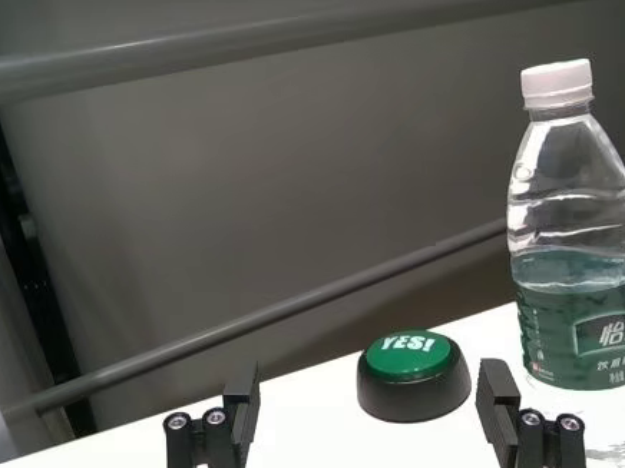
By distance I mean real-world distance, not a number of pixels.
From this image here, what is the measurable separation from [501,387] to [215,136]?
0.74 metres

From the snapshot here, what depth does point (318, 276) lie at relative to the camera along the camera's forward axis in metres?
0.95

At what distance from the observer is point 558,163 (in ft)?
0.85

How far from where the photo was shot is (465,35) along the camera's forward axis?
0.97 m

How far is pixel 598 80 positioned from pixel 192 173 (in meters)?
0.84

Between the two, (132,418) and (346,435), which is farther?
(132,418)

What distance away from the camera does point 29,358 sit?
68.0 centimetres

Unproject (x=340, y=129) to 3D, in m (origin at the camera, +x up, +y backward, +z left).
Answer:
(0.170, -0.911, -0.047)

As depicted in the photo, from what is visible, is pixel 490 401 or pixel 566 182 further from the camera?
pixel 566 182

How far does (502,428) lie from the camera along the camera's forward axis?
141mm

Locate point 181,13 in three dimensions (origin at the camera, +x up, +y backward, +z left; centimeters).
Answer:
(31.1, -79.3, 18.4)

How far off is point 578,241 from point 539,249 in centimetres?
1.8

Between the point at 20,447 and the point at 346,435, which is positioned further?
the point at 20,447

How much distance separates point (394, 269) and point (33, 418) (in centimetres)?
46.9

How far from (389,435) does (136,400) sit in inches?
23.16

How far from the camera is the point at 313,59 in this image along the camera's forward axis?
0.87m

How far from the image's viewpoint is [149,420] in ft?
1.53

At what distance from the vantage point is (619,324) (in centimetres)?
26.2

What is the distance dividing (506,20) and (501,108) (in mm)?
157

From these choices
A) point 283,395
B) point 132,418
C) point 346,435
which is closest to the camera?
point 346,435

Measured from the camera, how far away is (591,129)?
0.26 m

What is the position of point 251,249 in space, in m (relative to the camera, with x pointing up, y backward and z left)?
(-0.024, -0.893, 0.095)

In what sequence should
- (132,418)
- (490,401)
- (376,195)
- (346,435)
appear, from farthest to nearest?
(376,195)
(132,418)
(346,435)
(490,401)
